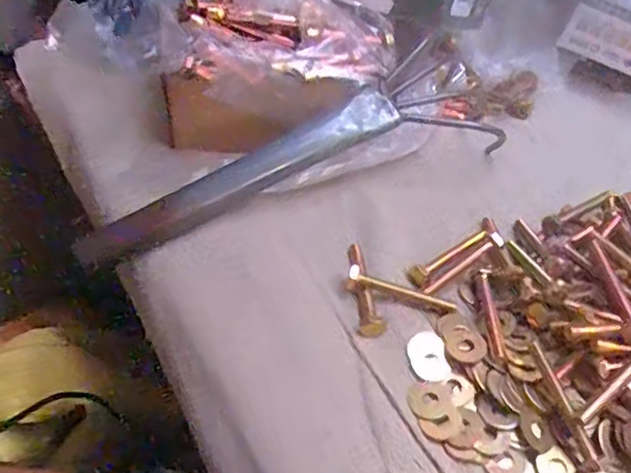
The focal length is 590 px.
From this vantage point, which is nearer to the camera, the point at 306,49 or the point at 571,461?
the point at 571,461

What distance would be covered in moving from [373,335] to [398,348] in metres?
0.015

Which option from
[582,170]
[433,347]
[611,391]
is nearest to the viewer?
[611,391]

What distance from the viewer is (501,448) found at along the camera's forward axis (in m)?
0.283

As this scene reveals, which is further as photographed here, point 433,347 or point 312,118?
point 312,118

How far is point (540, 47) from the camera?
51.2cm

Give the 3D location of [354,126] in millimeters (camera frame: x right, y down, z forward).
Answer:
(25, -71, 374)

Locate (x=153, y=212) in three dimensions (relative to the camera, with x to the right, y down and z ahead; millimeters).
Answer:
(-97, -15, 361)

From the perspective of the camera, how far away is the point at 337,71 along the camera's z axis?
1.268 feet

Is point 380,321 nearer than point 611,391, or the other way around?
point 611,391

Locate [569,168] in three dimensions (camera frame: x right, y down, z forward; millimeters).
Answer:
(206, -55, 461)

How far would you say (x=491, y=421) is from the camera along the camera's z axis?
29.2 cm

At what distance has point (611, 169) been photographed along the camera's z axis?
1.532 ft

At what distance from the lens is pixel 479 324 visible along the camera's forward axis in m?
0.327

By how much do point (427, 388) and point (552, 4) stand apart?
37.6 centimetres

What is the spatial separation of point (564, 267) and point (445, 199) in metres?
0.106

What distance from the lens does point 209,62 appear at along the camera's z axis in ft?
1.211

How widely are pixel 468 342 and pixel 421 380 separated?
0.033m

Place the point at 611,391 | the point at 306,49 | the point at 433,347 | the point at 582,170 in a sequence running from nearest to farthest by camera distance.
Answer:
the point at 611,391
the point at 433,347
the point at 306,49
the point at 582,170

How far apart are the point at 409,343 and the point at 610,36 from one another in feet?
1.158

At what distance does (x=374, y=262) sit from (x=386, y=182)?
0.061 metres

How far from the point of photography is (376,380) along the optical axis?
12.25 inches

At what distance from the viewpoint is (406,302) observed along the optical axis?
336 mm
